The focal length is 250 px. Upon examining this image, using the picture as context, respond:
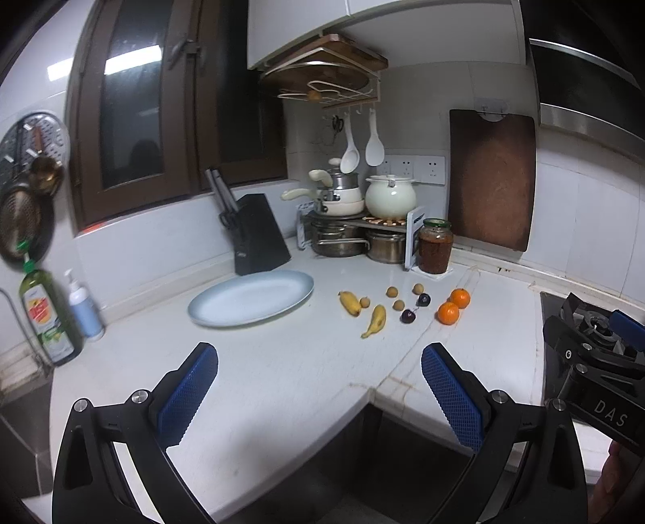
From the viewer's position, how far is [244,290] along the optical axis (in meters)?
0.63

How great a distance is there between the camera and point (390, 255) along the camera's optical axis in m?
0.73

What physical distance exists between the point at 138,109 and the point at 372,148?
719 mm

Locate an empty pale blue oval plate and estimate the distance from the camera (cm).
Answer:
[252,297], 59.3 cm

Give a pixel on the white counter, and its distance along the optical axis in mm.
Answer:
(282, 371), 371 mm

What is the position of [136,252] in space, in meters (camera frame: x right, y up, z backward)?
(-0.488, 0.056, -0.526)

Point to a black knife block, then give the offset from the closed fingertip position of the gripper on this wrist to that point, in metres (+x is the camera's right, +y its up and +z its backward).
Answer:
[258, 240], offset (-0.171, 0.128, -0.552)

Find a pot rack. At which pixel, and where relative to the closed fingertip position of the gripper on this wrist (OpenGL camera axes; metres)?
(415, 236), offset (0.272, 0.139, -0.529)

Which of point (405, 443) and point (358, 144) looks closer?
point (405, 443)

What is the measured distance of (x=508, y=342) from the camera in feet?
1.20

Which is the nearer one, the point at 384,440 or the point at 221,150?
the point at 384,440

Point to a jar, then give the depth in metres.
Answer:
(434, 252), 0.626 metres

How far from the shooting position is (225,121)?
66.4 cm

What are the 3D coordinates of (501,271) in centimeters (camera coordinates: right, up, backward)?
(56.3, 0.8, -61.7)

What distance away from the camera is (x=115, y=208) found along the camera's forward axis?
48.3cm

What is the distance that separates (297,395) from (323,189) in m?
0.63

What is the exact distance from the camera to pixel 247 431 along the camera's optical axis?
266 millimetres

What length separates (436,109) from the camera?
58.5cm

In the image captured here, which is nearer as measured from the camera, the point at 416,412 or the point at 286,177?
the point at 416,412

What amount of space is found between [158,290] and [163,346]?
232 mm

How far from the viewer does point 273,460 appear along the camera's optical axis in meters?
0.23

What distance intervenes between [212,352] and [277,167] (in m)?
0.89
